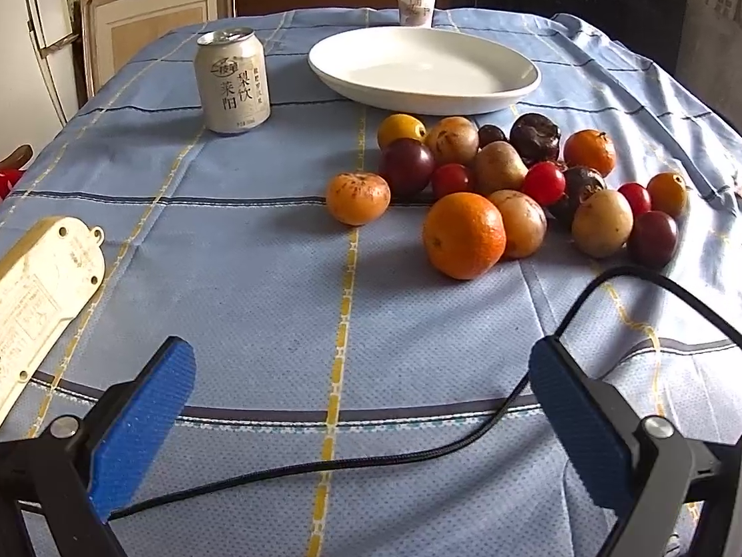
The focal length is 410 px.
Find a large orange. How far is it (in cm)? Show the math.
Position in the image: (465, 240)
Endpoints: (456, 193), (471, 278)
Span in the image = √((471 − 456)² + (278 − 193)²) = 86 px
Real span ≈ 4.7 cm
Depth = focal length × real span / span in the image = 410 × 4.7 / 86 = 22.4 cm
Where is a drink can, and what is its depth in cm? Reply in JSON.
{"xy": [231, 75], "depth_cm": 32.5}
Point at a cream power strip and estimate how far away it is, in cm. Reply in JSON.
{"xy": [50, 273], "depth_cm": 18.6}
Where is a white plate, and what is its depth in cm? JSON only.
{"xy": [424, 71], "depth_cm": 47.1}
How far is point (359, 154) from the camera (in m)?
0.333
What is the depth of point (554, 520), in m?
0.109
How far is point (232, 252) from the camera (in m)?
0.250
